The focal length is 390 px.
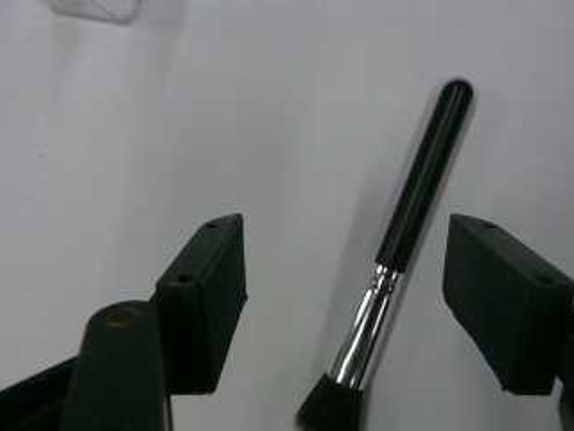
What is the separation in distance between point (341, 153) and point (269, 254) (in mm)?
52

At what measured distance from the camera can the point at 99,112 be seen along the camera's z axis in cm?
20.4

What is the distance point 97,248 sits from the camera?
19.9 cm

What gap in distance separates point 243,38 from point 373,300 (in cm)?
12.9

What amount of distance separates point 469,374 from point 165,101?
0.18 meters

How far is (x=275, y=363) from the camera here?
6.46 inches

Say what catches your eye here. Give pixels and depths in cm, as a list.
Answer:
- makeup brush (409, 216): 14.3 cm

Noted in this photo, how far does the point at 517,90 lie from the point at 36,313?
0.25 meters

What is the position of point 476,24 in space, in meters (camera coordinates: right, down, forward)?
(0.074, -0.074, 0.145)

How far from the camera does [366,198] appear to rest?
156 mm

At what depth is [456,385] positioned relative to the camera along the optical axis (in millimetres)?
140

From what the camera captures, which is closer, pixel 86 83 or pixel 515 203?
pixel 515 203

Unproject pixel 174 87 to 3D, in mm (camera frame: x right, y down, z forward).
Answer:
(-53, -61, 190)

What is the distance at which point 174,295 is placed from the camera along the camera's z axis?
2.80 inches

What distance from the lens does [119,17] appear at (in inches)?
7.87

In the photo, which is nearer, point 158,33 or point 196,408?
point 196,408

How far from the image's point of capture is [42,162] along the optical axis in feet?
0.70

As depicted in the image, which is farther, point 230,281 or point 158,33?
point 158,33
